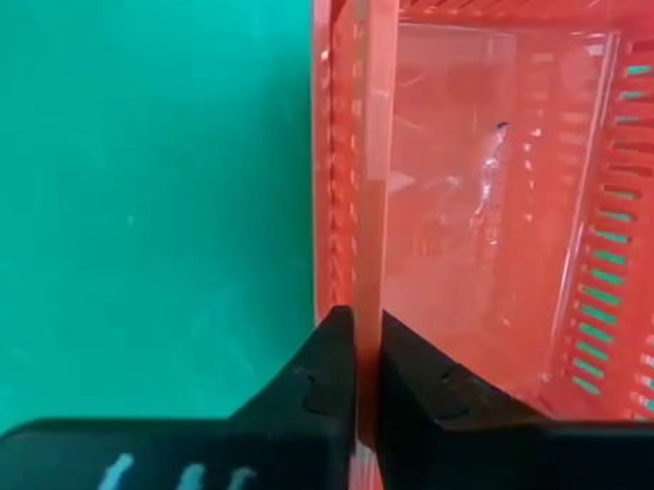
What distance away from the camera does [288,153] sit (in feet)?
0.574

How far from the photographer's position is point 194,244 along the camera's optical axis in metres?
0.175

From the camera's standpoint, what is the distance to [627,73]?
157 millimetres

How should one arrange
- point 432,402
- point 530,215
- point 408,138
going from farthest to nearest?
point 530,215
point 408,138
point 432,402

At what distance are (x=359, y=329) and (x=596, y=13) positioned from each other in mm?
135

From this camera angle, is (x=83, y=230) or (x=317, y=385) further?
(x=83, y=230)

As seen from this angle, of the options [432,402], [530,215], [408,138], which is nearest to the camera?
[432,402]

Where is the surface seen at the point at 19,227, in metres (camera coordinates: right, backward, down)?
(-0.110, -0.160, -0.006)

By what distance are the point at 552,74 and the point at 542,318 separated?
0.094 m

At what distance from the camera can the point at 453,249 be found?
17.3cm

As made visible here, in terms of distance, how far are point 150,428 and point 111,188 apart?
14.9 centimetres

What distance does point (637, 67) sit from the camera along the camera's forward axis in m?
0.154

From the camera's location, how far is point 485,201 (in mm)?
170

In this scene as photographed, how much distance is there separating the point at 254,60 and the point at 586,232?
140 mm

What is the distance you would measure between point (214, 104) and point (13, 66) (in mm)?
66

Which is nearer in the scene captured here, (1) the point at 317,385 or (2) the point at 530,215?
(1) the point at 317,385

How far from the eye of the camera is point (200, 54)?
16.0cm

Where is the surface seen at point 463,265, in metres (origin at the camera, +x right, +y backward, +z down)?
(0.051, -0.176, 0.008)

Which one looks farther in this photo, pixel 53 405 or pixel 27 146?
pixel 53 405

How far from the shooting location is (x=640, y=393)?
0.169 metres

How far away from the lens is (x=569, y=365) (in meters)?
0.190

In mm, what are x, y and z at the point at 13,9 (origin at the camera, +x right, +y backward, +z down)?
(-102, -144, -77)
